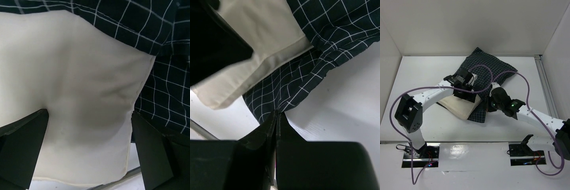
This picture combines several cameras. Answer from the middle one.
### What's the depth to the pillowcase seen at (284, 83)? (Unit: metres)
Somewhere near 0.191 m.

### How far does pixel (301, 161) lie from the point of view of this shot? (Unit: metres)
Maybe 0.031 m.

### Tell me which of pixel (378, 83) and the pillow seen at (261, 31) sits nearer to the lens.
That would be the pillow seen at (261, 31).

### In terms of distance to the camera, which is greater: pixel (254, 25) or pixel (303, 107)?
It's pixel (303, 107).

### I want to know how far pixel (274, 56) is from the camera. (Unit: metres)
Approximately 0.179 m.

### Camera-to-pixel (224, 71) range? (Unit: metres)
0.186 m or so.

### Is pixel (214, 123) more than 0.6 m from where the picture was taken? Answer yes or no.
No.

### So how far is the pillow seen at (261, 31) from the pillowcase seen at (284, 83)? (Unit: metres)
I get 0.065 m.

